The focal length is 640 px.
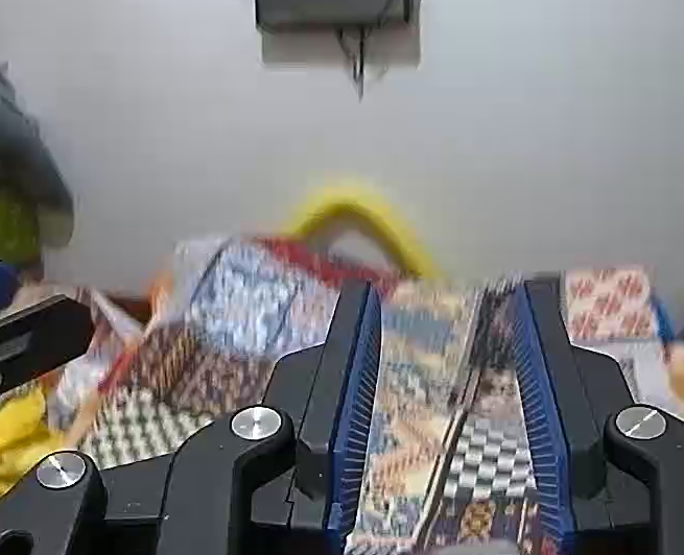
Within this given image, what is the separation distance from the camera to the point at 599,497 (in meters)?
0.07

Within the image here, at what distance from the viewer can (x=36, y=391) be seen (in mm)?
914

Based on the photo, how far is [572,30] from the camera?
140.8 cm

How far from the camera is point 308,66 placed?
1593 mm

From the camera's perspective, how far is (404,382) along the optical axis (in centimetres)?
80.1

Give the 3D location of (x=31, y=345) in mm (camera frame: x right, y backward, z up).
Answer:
(-86, -164, -22)

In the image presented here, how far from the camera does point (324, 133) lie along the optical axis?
5.419 ft

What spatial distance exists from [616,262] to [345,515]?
169.6 centimetres

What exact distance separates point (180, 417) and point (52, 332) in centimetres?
61.3

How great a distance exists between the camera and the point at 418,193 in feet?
5.44

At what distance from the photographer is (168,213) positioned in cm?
184.5

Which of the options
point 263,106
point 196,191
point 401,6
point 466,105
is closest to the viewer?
point 401,6

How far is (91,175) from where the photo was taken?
1.86 m

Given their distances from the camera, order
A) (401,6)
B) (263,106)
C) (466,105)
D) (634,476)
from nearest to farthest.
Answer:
(634,476) → (401,6) → (466,105) → (263,106)

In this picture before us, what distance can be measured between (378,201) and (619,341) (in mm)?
942

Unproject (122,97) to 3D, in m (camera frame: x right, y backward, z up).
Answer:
(-0.647, -1.743, 0.490)

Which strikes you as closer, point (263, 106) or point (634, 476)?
point (634, 476)

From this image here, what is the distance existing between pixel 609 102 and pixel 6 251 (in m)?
1.76

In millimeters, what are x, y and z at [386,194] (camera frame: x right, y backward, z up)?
(117, -1678, 217)

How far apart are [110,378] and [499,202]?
1.09 m

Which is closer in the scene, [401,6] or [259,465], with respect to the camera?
[259,465]

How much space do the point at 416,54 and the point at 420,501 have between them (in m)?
1.24

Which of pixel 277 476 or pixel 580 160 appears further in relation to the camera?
pixel 580 160
